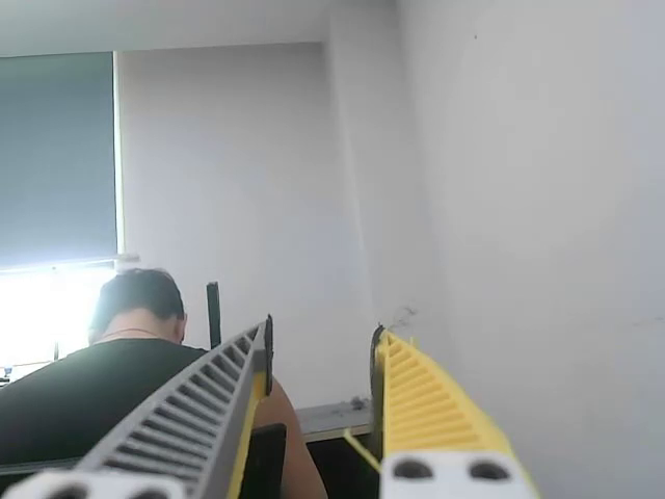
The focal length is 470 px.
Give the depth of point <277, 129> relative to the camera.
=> The depth is 6.3 feet.
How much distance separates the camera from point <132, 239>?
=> Its depth is about 6.1 feet.
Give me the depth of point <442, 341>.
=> It's about 5.4 feet away.
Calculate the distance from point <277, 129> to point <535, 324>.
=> approx 4.0 feet
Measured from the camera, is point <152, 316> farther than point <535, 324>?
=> Nope
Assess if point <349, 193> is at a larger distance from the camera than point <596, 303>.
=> Yep
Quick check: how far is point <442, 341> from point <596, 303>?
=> 2.5 feet
